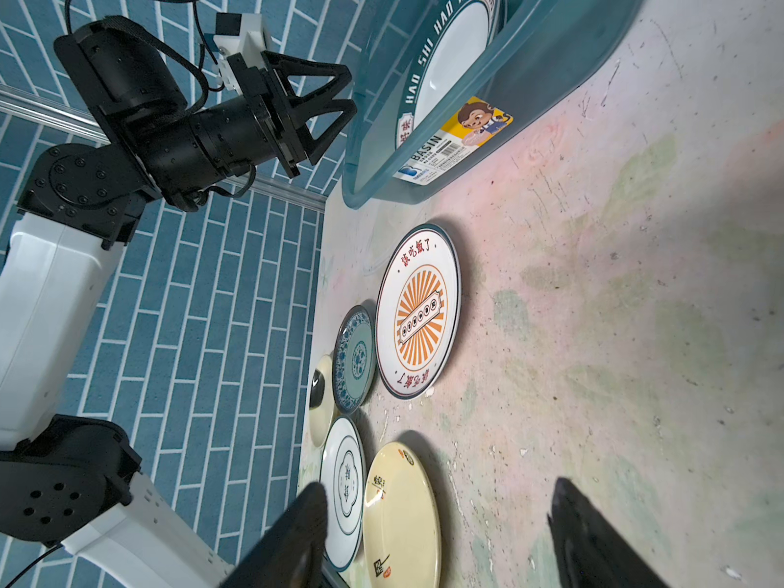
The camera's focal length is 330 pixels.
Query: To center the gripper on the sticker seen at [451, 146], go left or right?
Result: Right for the sticker seen at [451, 146].
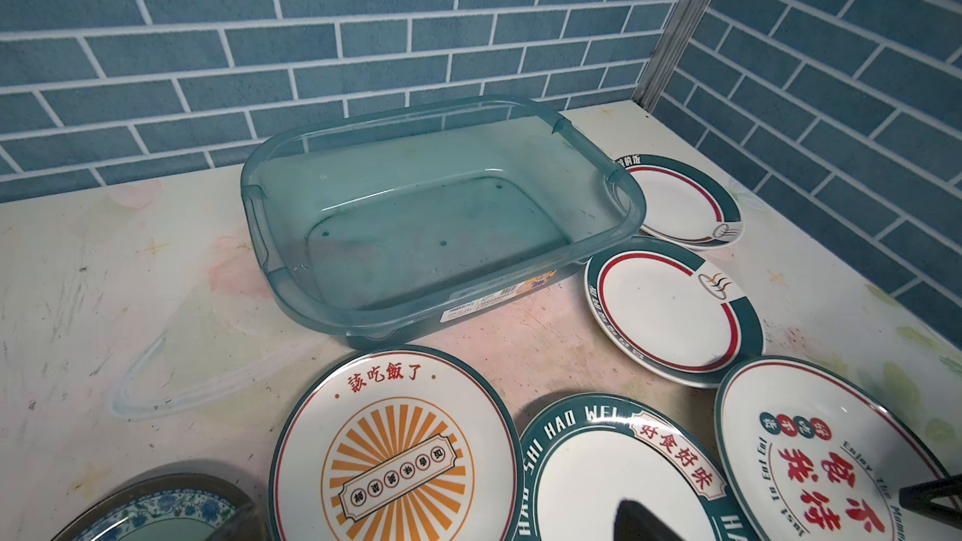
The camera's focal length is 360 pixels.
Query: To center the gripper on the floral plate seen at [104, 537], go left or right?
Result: Left for the floral plate seen at [104, 537].
